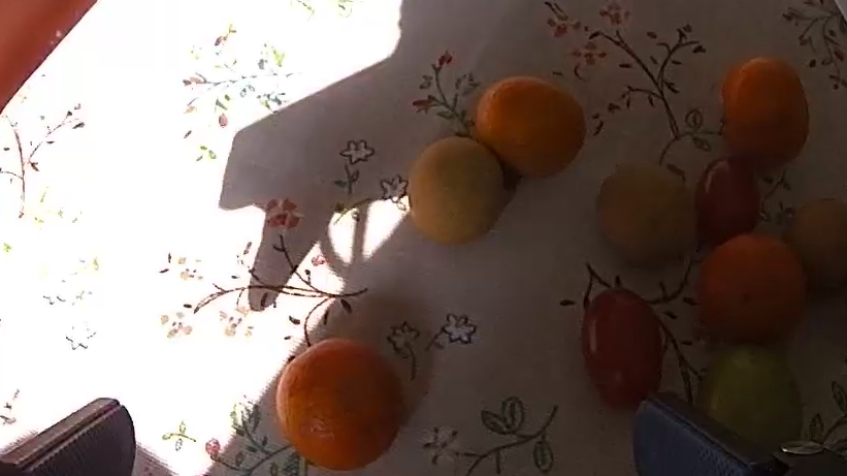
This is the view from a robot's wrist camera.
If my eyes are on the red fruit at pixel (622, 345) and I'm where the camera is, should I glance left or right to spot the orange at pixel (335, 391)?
left
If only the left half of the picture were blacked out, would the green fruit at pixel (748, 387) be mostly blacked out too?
no
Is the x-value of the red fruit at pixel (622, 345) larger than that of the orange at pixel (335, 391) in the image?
yes
